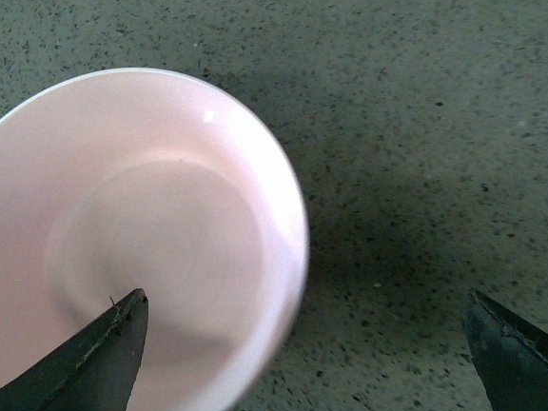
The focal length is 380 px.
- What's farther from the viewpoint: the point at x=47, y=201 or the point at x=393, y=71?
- The point at x=393, y=71.
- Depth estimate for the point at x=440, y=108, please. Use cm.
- 16 cm.
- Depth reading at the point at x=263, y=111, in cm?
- 17 cm.
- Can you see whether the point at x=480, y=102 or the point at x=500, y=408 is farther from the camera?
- The point at x=480, y=102.
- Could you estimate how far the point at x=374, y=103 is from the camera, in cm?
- 17 cm.
